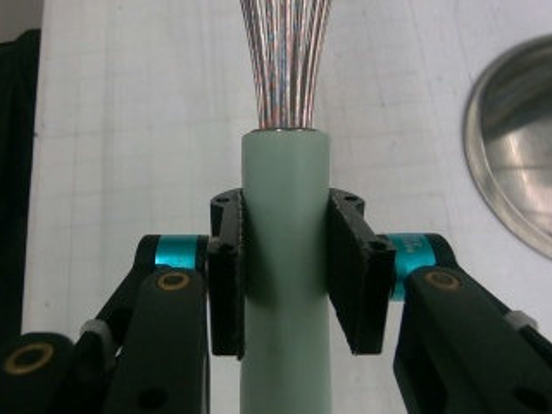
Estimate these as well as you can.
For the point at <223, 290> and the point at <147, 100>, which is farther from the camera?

the point at <147, 100>

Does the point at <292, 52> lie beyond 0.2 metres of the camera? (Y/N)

N

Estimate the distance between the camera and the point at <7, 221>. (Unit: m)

approximately 0.33 metres

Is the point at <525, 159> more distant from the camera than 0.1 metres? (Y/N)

Y

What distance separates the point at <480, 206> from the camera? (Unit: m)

approximately 0.22 metres

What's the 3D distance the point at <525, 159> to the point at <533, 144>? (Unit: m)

approximately 0.01 metres

